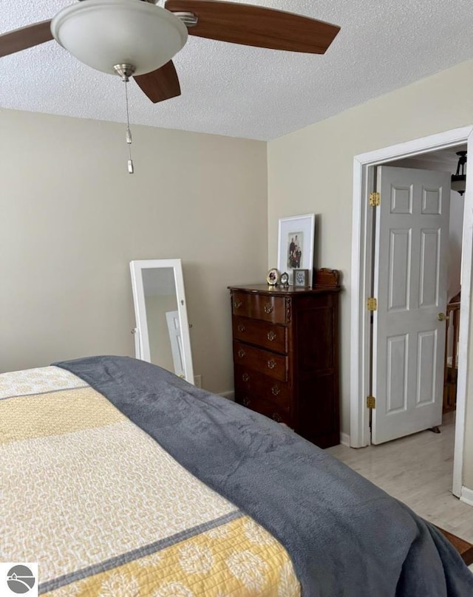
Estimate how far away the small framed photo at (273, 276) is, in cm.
360.0
